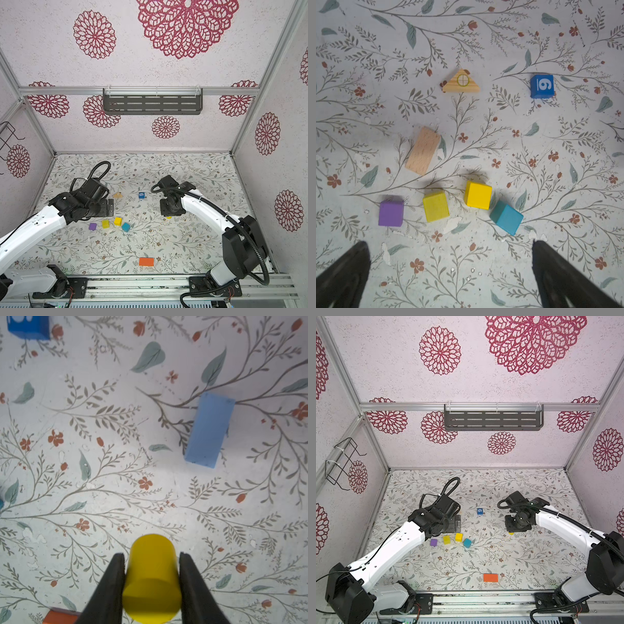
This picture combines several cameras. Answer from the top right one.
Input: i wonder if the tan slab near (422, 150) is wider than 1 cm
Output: yes
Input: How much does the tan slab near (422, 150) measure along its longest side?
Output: about 6.2 cm
